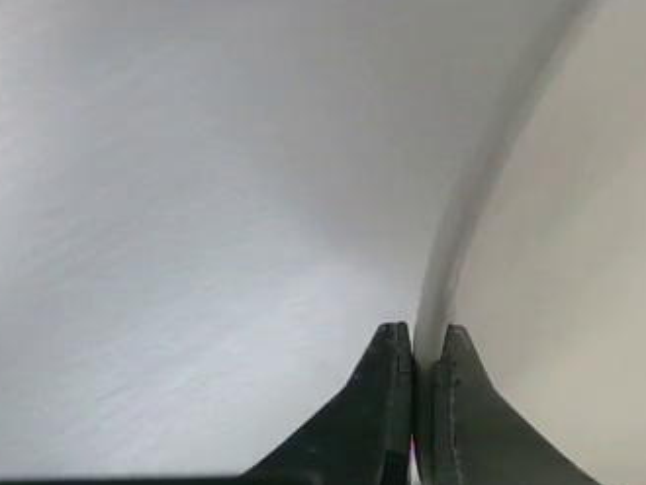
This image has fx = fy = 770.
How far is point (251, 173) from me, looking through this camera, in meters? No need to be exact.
0.22 meters
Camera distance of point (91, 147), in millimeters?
206 millimeters
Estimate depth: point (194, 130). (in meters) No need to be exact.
0.21 meters
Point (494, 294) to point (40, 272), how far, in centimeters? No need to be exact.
13 centimeters
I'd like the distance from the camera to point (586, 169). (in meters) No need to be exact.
0.14 meters
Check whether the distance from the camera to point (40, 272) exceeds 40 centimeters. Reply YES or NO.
NO
